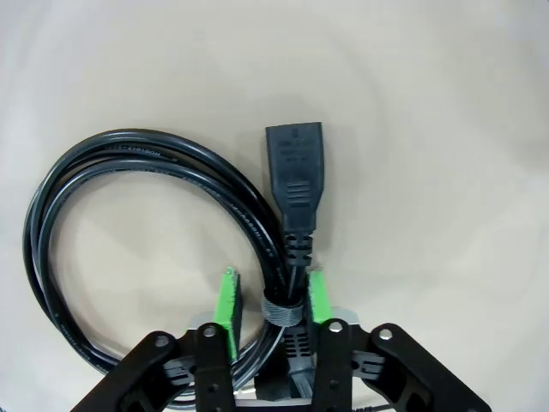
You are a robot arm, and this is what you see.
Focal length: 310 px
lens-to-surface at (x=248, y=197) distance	133 millimeters
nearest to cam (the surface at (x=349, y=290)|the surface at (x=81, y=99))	the surface at (x=81, y=99)
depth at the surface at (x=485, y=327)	169 millimeters
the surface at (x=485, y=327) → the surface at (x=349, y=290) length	114 millimeters
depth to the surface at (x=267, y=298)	138 millimeters
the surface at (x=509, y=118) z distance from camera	128 millimeters
